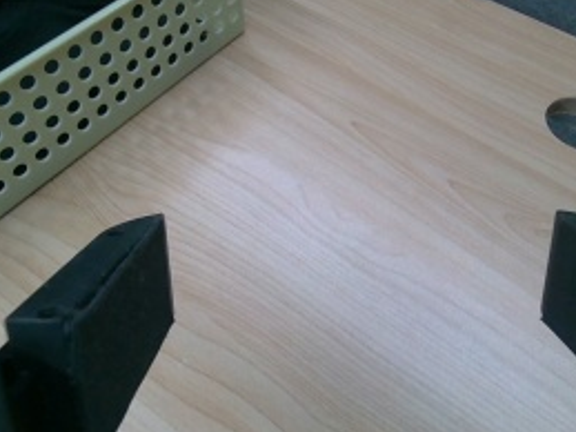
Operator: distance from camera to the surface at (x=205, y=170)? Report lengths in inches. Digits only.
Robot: 12
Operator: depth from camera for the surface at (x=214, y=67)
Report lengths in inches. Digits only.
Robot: 14
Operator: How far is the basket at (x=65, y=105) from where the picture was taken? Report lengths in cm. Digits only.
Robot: 28
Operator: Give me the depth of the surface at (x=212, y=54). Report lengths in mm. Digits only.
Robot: 359
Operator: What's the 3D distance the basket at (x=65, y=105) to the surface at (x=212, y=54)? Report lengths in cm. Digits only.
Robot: 12
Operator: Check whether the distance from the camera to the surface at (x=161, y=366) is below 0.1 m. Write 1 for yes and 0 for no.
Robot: 0
